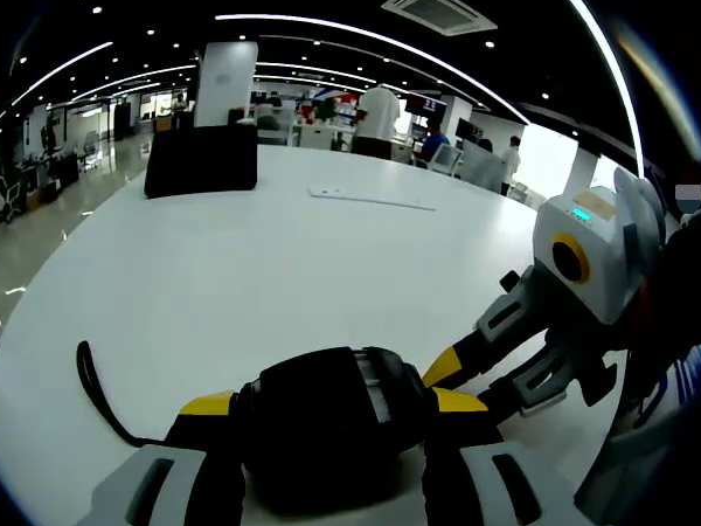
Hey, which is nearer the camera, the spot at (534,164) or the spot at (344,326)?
The spot at (344,326)
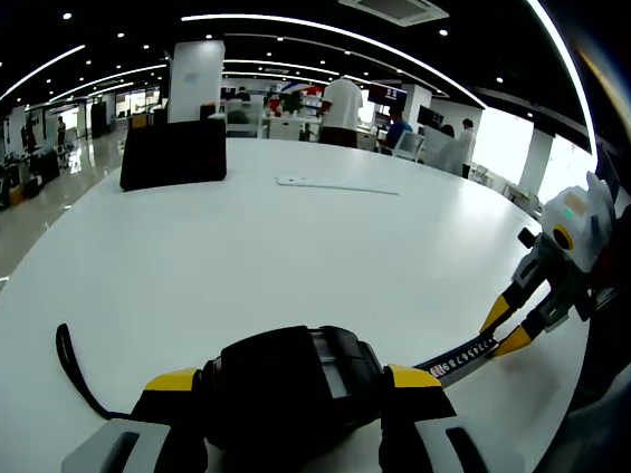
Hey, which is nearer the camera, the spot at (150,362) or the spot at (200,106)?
The spot at (150,362)
